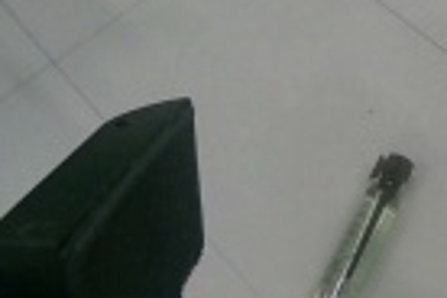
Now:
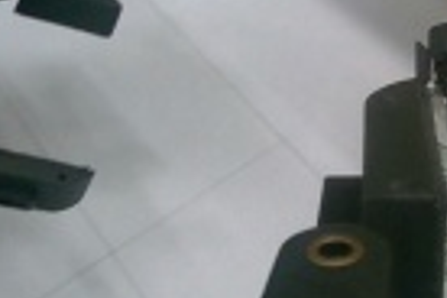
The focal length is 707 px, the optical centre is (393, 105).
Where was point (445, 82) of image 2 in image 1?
moved
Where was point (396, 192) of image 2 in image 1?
on the gripper
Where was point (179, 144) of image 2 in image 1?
out of view
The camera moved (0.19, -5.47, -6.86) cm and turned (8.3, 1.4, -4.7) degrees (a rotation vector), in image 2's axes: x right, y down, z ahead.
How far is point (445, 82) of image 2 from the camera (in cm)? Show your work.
In image 1: it moved, so can't triangulate
Depth by eye: about 9.6 cm
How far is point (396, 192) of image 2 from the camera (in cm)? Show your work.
In image 1: it moves with the camera, so can't triangulate
Depth by eye: about 7.6 cm
